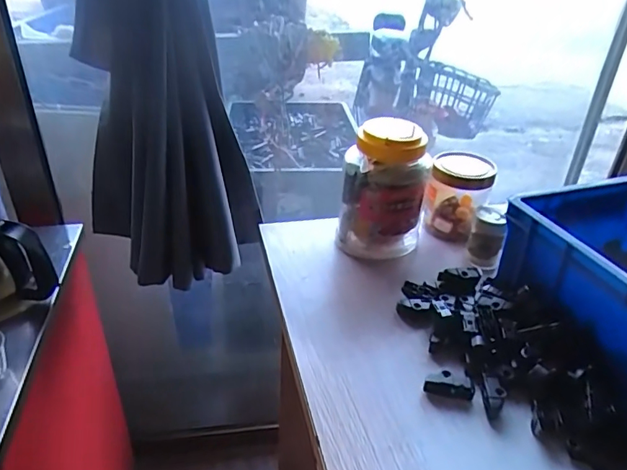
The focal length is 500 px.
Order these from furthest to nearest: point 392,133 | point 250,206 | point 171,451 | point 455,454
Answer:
point 171,451
point 250,206
point 392,133
point 455,454

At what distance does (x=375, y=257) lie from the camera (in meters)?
0.67

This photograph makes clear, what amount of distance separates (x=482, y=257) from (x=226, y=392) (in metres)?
1.01

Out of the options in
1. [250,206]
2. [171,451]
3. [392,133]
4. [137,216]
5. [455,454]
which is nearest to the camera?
[455,454]

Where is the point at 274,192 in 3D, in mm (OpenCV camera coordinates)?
(-97, -105, 1230)

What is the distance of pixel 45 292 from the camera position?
61.9 cm

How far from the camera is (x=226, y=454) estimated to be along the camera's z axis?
1306 millimetres

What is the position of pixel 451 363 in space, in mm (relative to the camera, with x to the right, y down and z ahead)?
(142, 132, 510)

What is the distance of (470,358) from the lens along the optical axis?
1.648 feet

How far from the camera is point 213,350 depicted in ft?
4.65

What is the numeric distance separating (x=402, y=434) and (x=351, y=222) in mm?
293

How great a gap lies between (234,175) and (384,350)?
1.097ft

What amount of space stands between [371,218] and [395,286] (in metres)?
0.09

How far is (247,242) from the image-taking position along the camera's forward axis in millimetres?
868

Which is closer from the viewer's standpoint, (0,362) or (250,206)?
(0,362)

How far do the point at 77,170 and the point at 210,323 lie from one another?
1.933 ft

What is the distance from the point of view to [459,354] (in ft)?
1.67

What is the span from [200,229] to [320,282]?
7.55 inches

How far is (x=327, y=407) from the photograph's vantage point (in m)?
0.47

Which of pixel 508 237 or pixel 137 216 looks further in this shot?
pixel 137 216

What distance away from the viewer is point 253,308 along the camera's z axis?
136.4 centimetres

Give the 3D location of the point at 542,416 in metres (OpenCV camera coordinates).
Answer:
(0.204, 0.162, 0.442)

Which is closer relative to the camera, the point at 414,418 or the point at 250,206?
the point at 414,418
